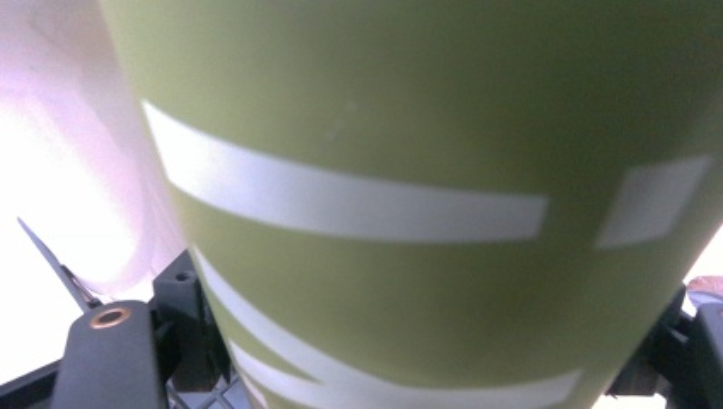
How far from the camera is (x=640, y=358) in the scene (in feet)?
0.235

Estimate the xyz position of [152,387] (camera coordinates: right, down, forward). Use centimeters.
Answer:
(-3.0, 2.6, 5.3)

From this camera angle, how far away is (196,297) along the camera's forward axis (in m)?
0.071

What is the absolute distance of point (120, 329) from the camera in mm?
63

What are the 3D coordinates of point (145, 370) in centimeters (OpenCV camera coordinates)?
(-3.2, 2.5, 5.5)

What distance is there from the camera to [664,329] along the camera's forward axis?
0.223 feet

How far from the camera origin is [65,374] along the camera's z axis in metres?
0.053

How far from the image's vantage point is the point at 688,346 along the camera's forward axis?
6.6cm

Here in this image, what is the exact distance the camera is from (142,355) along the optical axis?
0.190 feet

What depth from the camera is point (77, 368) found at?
0.054 m

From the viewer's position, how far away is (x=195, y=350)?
0.073 metres
